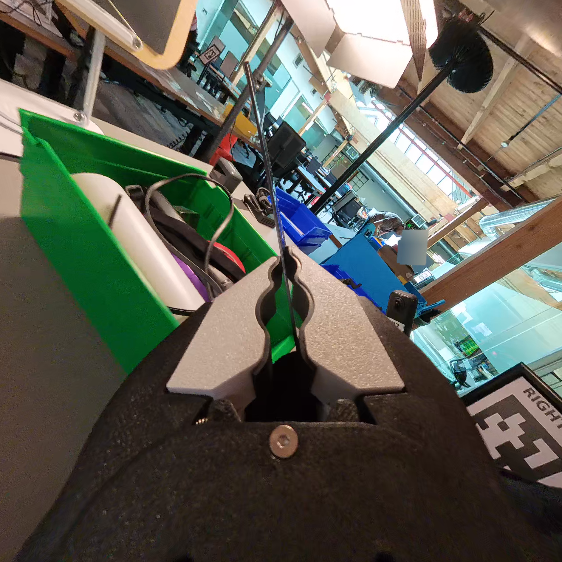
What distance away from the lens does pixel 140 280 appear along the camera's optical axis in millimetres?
163

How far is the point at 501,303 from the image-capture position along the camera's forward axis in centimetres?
375.3

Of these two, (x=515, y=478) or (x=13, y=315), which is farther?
(x=515, y=478)

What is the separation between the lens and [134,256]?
20.8 cm

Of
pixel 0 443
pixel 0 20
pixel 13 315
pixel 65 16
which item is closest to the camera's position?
pixel 0 443

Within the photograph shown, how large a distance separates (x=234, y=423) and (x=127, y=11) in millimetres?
519

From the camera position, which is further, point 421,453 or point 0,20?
point 0,20

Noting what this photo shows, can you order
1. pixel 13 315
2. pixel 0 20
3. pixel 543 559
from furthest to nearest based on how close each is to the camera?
pixel 0 20 → pixel 13 315 → pixel 543 559

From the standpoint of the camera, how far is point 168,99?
63.47 inches

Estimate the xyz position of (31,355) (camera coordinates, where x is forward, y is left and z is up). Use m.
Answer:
(0.179, 0.184, -0.055)

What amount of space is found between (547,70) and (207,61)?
4188mm

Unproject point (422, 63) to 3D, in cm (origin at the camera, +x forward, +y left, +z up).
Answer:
(42.7, -25.5, 39.4)

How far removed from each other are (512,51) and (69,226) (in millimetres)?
3918

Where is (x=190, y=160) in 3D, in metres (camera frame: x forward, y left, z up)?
(0.639, 0.242, 0.324)

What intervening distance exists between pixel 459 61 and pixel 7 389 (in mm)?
1908

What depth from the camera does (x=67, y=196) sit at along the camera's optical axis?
0.182 meters

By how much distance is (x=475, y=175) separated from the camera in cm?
491.4

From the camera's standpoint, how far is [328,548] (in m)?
0.038

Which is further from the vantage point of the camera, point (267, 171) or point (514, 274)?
point (514, 274)

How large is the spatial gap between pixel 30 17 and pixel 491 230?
6.546 metres

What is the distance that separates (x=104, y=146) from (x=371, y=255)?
890mm

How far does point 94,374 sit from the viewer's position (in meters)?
0.197

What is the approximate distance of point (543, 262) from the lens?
3885 mm
